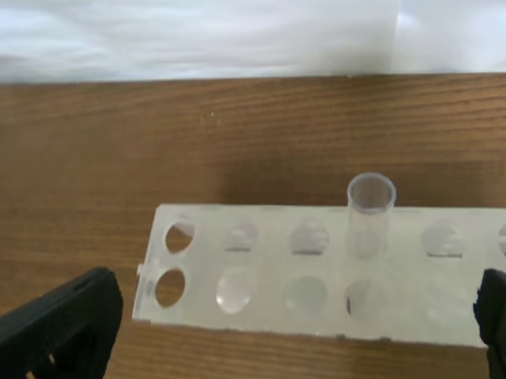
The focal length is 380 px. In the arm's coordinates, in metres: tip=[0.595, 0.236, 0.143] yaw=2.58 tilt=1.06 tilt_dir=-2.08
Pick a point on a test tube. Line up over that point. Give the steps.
Test tube: at (371, 189)
Spot straight below the gripper: (327, 315)
Error right in the image ≈ 0.021 m
Error up in the image ≈ 0.053 m
Image right, in the arm's axes = (cos(yaw), sin(yaw)) = (cos(2.58), sin(2.58)) = (-0.846, 0.533)
Image up, in the arm's axes = (-sin(yaw), cos(yaw)) = (-0.533, -0.846)
Move = error right * image right + error up * image up = 0.021 * (-0.846, 0.533) + 0.053 * (-0.533, -0.846) = (-0.046, -0.034) m
New position = tip + move = (0.595, 0.236) + (-0.046, -0.034) = (0.549, 0.202) m
Distance to move = sqrt((-0.046)^2 + (-0.034)^2) = 0.057 m
Already lined up (within 0.02 m)? 0.057 >= 0.02, so no
